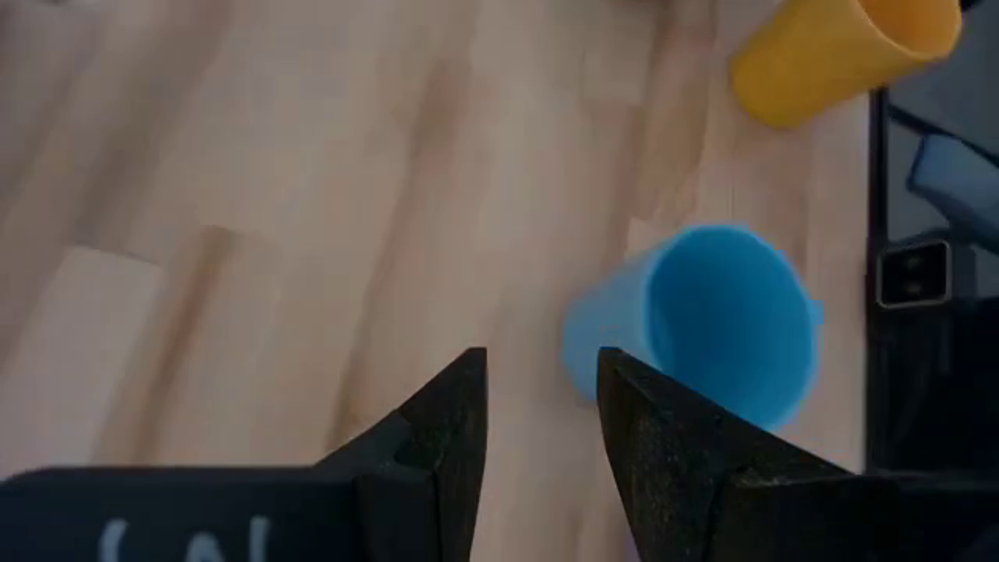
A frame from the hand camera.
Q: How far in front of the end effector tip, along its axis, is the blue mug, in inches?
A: 6.0 in.
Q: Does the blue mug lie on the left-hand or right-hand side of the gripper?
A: Right.
